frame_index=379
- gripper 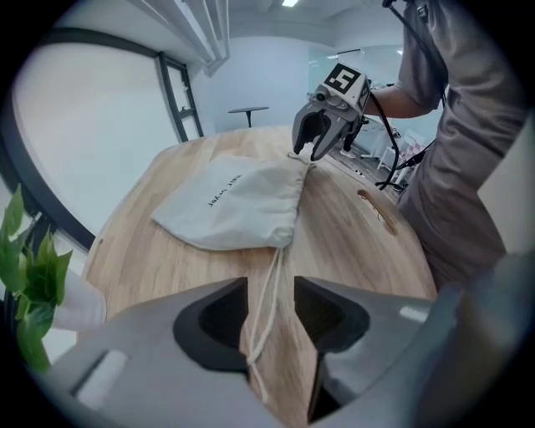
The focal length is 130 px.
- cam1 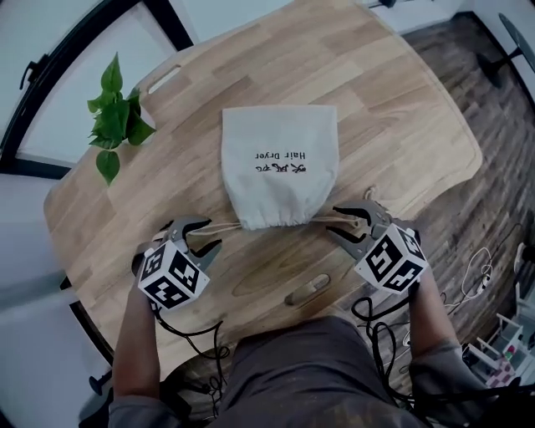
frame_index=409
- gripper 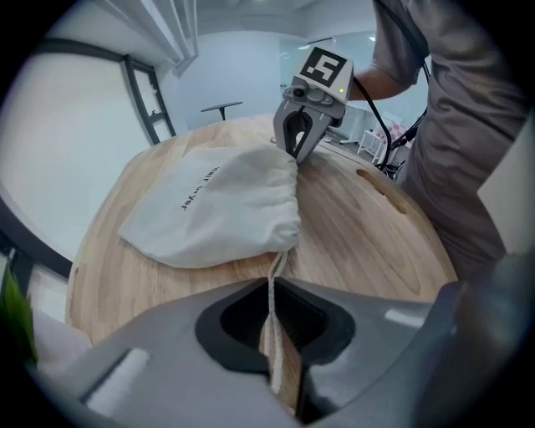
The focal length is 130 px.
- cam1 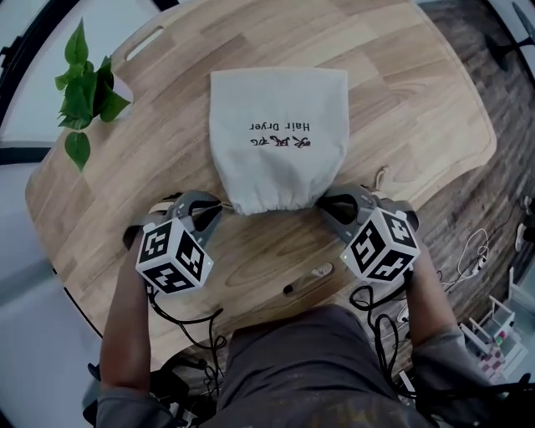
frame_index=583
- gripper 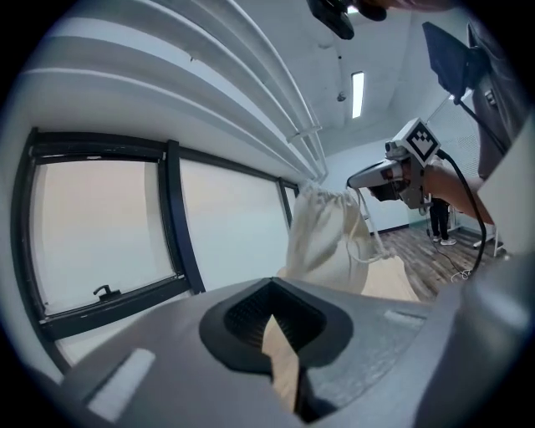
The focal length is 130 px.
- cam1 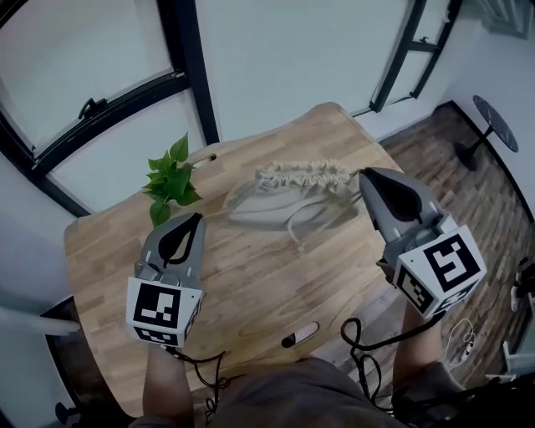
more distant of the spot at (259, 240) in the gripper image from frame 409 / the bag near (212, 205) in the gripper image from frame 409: the bag near (212, 205) in the gripper image from frame 409
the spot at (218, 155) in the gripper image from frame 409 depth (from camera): 25.2 cm
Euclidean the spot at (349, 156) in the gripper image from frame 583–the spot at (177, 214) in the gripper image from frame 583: 383.6 cm
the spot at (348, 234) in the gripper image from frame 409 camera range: 13.4 cm
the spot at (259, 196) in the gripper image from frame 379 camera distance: 22.3 cm
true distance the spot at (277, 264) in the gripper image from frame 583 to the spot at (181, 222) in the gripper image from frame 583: 124.5 cm
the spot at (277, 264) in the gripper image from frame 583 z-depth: 154.7 cm
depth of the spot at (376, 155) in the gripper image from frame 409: 161.8 cm
